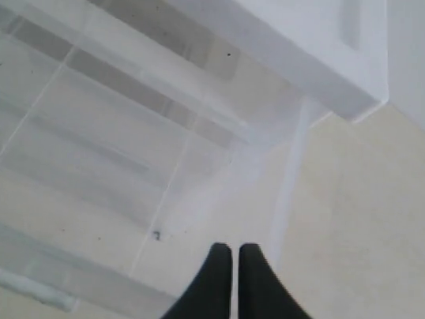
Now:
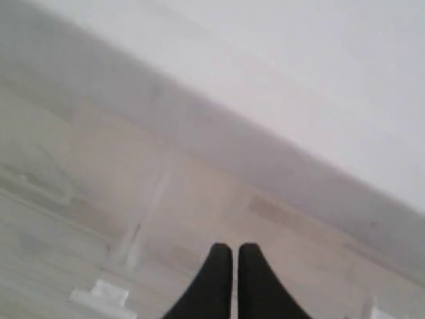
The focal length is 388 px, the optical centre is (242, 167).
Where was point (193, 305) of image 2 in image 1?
on the gripper
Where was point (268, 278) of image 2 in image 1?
on the gripper
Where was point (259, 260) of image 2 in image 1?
on the gripper
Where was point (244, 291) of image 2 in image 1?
on the gripper
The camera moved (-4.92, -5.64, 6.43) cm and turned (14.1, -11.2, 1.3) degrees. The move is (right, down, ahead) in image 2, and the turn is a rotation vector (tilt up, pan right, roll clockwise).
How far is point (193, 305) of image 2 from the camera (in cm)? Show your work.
Match in image 1: it moves with the camera, so can't triangulate
Depth: about 8.1 cm
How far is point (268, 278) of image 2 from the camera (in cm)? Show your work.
Match in image 1: it moves with the camera, so can't triangulate
Depth: about 9.4 cm
